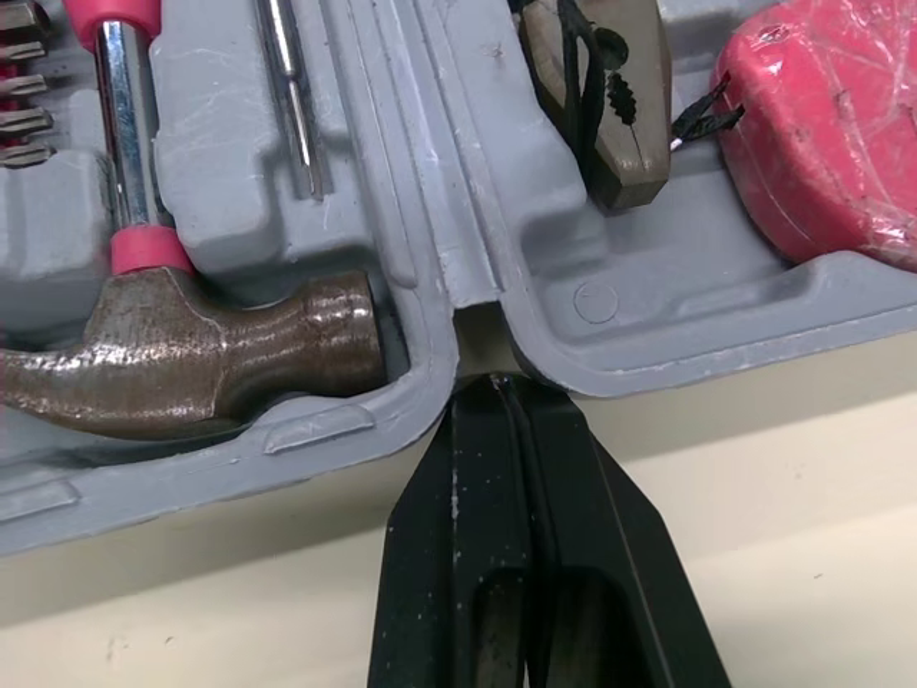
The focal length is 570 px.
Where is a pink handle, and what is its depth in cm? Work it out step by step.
Location: (145, 247)
Edge pixels: (111, 250), (182, 249)
Size in pixels = sqrt((182 - 111)^2 + (250 - 249)^2) = 71 px
Actual size: about 1.1 cm
Depth = focal length * actual size / size in pixels = 570 * 1.1 / 71 = 8.8 cm
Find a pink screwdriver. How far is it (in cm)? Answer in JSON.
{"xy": [116, 29], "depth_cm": 10.3}
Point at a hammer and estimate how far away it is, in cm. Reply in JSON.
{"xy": [169, 364], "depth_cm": 8.4}
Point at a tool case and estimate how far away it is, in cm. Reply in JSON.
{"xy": [456, 201], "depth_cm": 9.2}
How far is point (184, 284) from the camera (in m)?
0.090
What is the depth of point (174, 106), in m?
0.098
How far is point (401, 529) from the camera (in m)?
0.066
